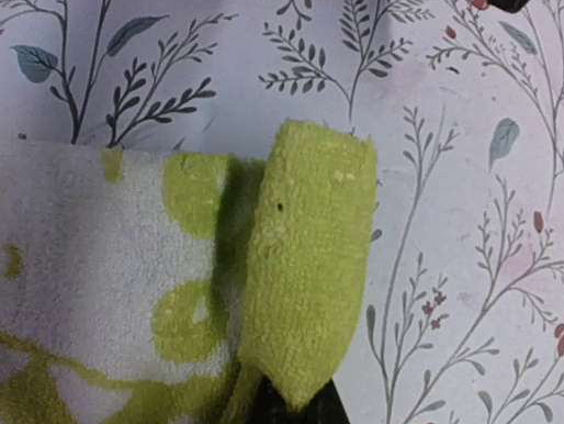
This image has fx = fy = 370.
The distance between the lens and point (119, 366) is 8.9 centimeters.
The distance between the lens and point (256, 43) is 12.9 centimeters.
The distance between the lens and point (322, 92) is 12.6 centimeters.
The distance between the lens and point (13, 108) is 12.0 centimeters.
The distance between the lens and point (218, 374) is 9.5 centimeters.
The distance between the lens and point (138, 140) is 12.0 centimeters.
